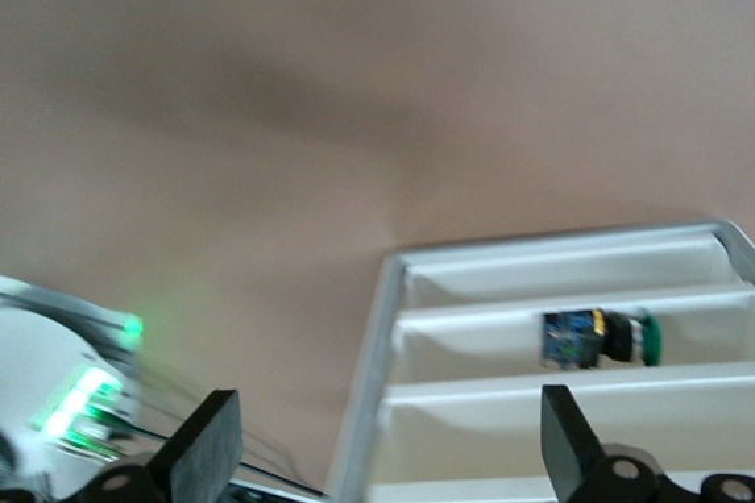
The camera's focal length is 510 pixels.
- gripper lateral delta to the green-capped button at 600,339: 12.7 cm right.
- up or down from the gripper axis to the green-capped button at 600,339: Down.
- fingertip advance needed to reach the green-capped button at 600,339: 17.5 cm.
